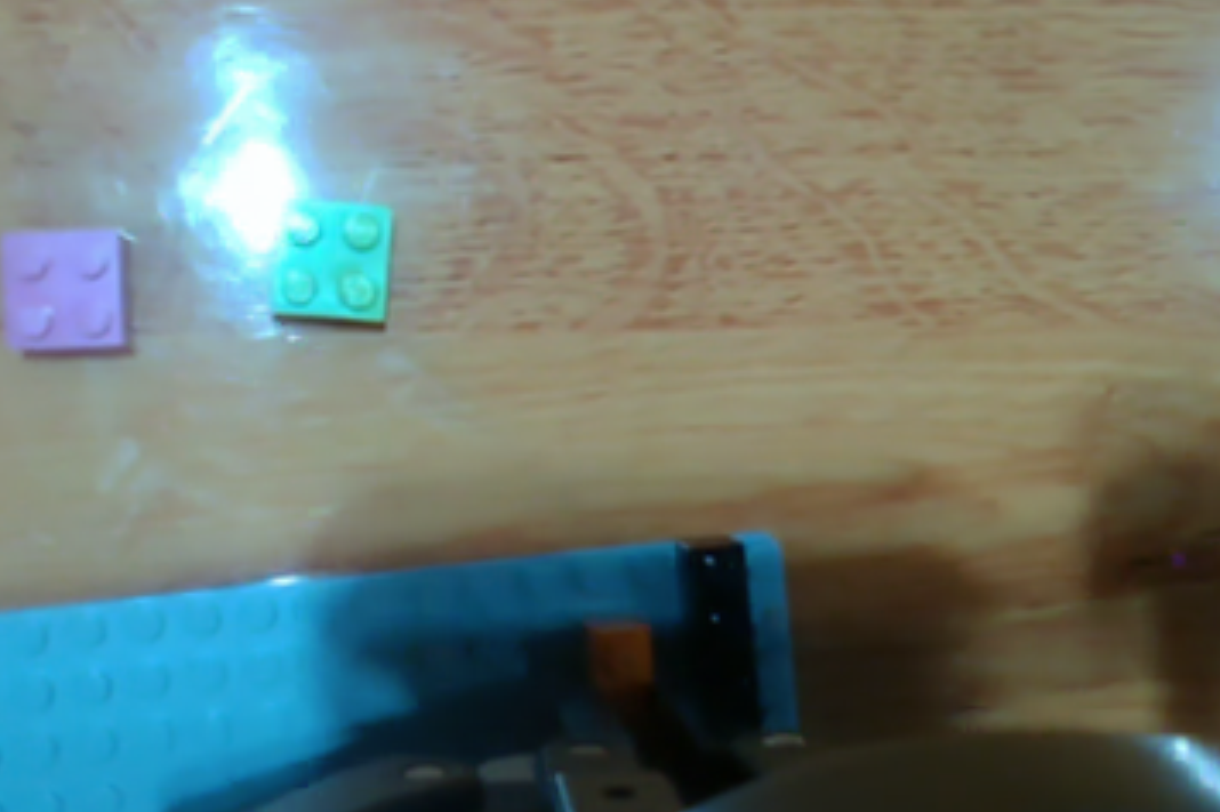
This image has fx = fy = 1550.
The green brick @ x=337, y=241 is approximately 1.5 cm in width.
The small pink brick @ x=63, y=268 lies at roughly 21.3 cm from the camera.
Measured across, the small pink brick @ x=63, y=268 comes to 1.7 cm.
